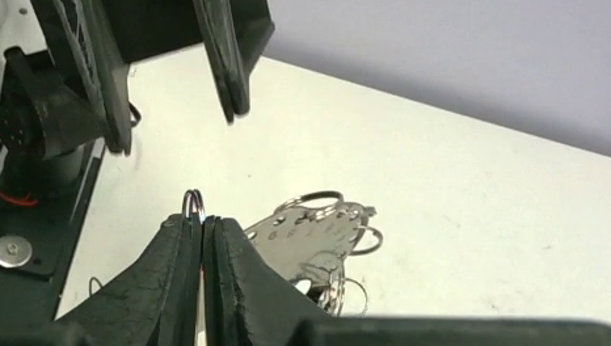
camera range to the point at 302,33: 72 centimetres.
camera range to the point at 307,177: 62 centimetres.
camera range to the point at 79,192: 49 centimetres.
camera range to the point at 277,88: 69 centimetres.
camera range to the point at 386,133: 72 centimetres.
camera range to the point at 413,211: 65 centimetres.
